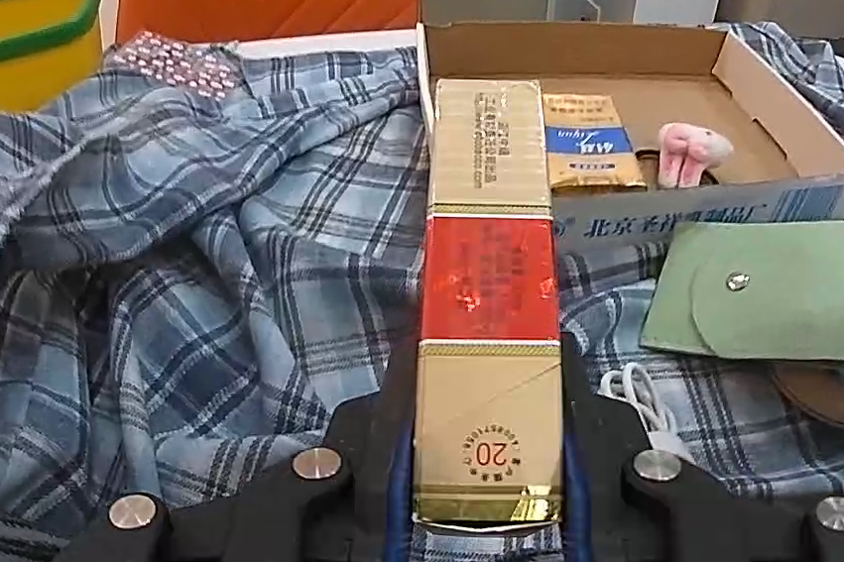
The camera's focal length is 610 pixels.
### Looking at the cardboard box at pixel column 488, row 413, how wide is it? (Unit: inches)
0.9 inches.

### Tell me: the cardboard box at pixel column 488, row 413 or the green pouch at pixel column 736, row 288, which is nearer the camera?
The cardboard box.

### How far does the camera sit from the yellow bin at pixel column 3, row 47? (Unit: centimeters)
27.6 centimeters.

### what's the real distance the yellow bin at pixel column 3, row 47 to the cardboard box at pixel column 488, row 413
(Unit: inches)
14.2 inches.

